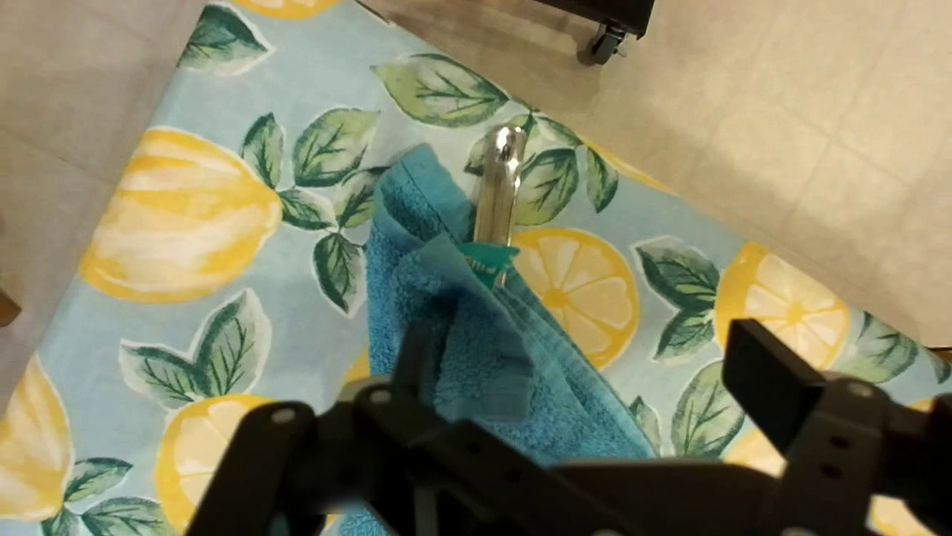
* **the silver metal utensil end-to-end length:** 4.9 cm
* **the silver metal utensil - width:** 1.5 cm
